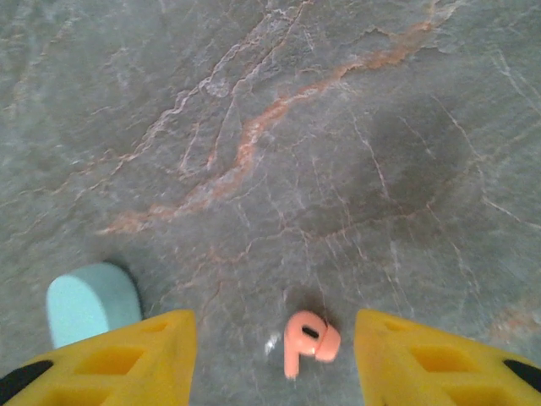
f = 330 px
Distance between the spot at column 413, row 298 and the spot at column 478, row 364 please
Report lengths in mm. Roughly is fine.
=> 59 millimetres
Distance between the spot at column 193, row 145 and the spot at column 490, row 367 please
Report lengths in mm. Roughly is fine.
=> 123 millimetres
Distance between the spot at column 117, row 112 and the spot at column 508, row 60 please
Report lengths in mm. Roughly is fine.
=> 154 millimetres
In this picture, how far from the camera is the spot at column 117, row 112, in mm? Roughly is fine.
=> 153 millimetres
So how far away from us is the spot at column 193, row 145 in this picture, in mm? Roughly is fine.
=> 142 millimetres
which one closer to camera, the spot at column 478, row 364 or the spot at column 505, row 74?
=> the spot at column 478, row 364
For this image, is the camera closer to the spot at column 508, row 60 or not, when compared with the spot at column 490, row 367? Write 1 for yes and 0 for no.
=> 0
